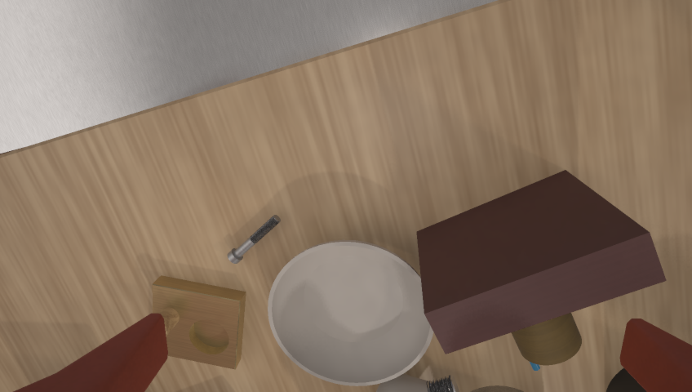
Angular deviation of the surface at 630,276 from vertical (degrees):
90
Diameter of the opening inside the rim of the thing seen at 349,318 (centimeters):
9.7
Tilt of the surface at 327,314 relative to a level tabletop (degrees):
0
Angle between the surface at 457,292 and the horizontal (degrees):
90
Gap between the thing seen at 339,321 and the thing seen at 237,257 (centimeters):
2.4
